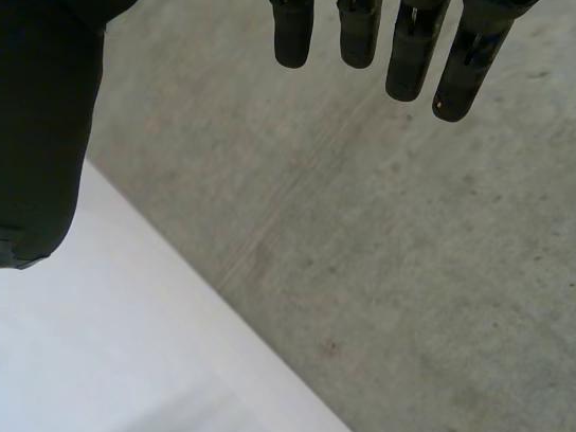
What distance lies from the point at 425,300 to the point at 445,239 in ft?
0.306

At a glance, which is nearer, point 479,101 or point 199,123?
point 479,101

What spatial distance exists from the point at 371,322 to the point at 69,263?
1.419ft

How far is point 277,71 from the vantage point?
721 mm

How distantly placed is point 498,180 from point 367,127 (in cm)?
20.4

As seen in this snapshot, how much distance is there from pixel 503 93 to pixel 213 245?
1.692 feet

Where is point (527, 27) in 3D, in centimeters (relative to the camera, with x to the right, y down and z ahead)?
(33.9, -26.8, 59.4)

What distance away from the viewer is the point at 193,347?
1.754 ft

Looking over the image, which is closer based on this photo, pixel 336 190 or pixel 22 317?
pixel 22 317

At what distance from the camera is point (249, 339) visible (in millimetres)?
667

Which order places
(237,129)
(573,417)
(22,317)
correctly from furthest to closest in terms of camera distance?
1. (237,129)
2. (573,417)
3. (22,317)

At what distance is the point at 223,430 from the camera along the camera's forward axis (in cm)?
44.5

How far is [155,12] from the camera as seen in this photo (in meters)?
0.821

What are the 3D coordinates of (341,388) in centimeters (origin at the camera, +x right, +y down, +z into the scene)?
(8.3, 26.8, 65.0)

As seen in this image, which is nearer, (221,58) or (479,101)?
(479,101)

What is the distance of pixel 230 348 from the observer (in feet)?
1.971

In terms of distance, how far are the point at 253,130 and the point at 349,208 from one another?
0.219 metres

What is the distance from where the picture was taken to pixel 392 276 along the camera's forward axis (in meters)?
0.635

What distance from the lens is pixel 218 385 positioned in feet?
1.654

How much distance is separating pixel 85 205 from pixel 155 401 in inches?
14.97

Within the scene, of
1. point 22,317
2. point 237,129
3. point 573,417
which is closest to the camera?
point 22,317

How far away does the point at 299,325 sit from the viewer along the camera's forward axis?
2.231 ft

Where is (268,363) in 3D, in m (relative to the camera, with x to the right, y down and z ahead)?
(-0.030, 0.227, 0.640)
